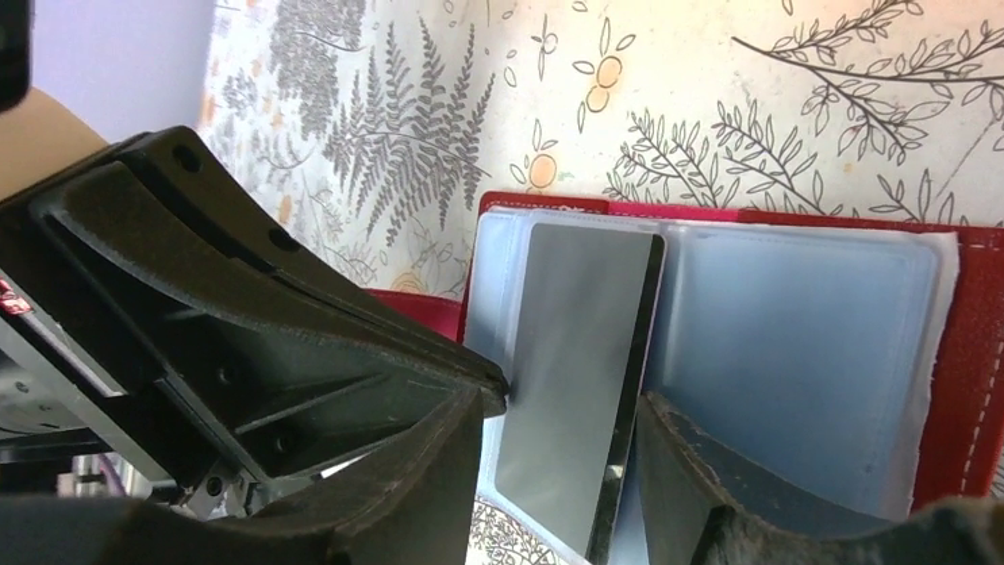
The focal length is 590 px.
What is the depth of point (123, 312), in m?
0.148
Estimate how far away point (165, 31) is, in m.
0.552
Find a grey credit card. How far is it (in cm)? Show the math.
Pixel: (591, 277)
Endpoints: (547, 528), (600, 229)
Span in pixels = sqrt((600 - 547)^2 + (528 - 229)^2) = 304 px
True span: about 8.5 cm
Depth = focal length * true span / span in pixels = 590 * 8.5 / 304 = 16.5 cm
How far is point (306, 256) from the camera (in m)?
0.175
